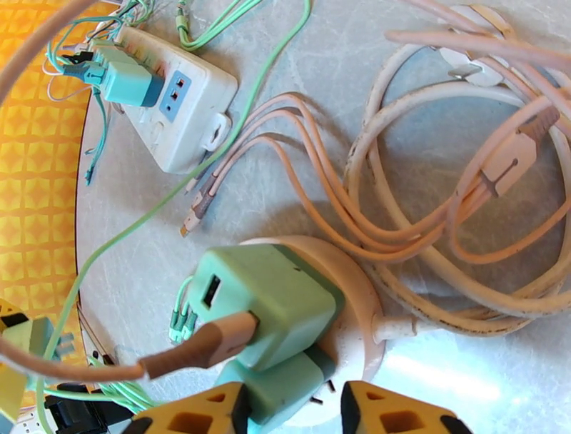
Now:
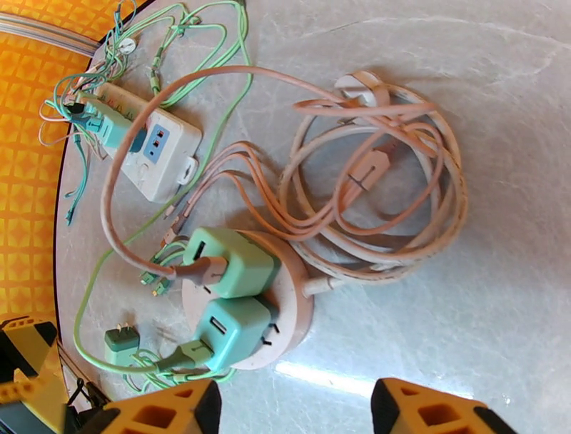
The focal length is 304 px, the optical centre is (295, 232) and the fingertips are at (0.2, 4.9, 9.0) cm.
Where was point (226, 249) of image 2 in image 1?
[255, 296]
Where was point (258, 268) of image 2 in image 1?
[308, 321]
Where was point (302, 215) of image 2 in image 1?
[385, 219]
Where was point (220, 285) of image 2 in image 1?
[245, 354]
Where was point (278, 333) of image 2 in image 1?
[333, 392]
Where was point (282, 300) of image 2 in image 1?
[342, 350]
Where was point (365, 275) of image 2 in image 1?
[470, 324]
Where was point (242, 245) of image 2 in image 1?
[283, 280]
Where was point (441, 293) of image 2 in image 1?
[548, 359]
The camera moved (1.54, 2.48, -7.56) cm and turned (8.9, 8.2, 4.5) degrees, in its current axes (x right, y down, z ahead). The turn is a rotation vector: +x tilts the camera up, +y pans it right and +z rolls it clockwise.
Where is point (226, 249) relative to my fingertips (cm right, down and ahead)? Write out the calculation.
Same point in image 1: (255, 296)
Lens distortion: small
Corrected for the turn = (255, 296) rotated by (-8.9, -8.2, -4.5) degrees = (214, 355)
Parallax in y = 355 - 249 = 106 px
Pixels from centre = 355 - 232 = 123 px
Depth = (focal length · move down - pixels from centre · move ahead) / parallax = (304 · 2.48 - 123 · (-7.56)) / 106 = (753.92 - (-929.88)) / 106 = 1683.8 / 106 = 15.9 cm
Right of the camera = (x - centre x) · depth / focal length = (226 - 295) · 15.9 / 304 = -3.6 cm
Down from the camera = (y - centre y) · depth / focal length = (249 - 232) · 15.9 / 304 = 0.9 cm
Offset = (right, down, depth) - fingertips = (-3.6, 0.9, 15.9) - (0.2, 4.9, 9.0) = (-3.8, -4.0, 6.9) cm
Between the fingers? no
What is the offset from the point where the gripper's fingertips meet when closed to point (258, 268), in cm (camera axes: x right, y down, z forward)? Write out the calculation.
Same point in image 1: (308, 321)
Lens distortion: small
Corrected for the turn = (308, 321) rotated by (-8.9, -8.2, -4.5) degrees = (273, 376)
Parallax in y = 376 - 268 = 108 px
Pixels from centre = 376 - 232 = 144 px
Depth = (focal length · move down - pixels from centre · move ahead) / parallax = (304 · 2.48 - 144 · (-7.56)) / 108 = (753.92 - (-1088.64)) / 108 = 1842.56 / 108 = 17.1 cm
Right of the camera = (x - centre x) · depth / focal length = (258 - 295) · 17.1 / 304 = -2.1 cm
Down from the camera = (y - centre y) · depth / focal length = (268 - 232) · 17.1 / 304 = 2.0 cm
Offset = (right, down, depth) - fingertips = (-2.1, 2.0, 17.1) - (0.2, 4.9, 9.0) = (-2.3, -2.9, 8.1) cm
Between the fingers? no
